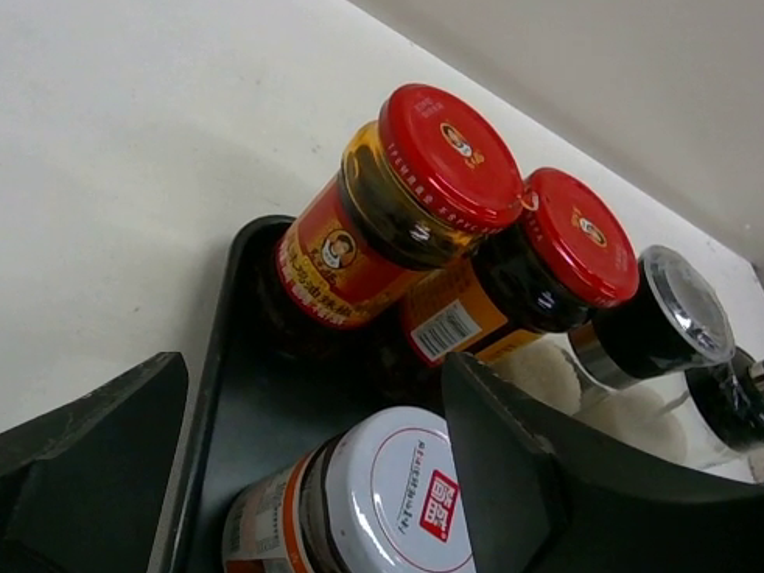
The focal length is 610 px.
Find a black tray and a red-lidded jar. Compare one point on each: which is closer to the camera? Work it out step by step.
Black tray: pixel (265, 410), depth ≈ 28.5 cm
Red-lidded jar: pixel (427, 184), depth ≈ 20.6 cm
Depths: 20.6 < 28.5
Closer to the camera: red-lidded jar
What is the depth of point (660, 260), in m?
0.29
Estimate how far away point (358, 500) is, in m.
0.17
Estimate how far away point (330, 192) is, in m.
0.25
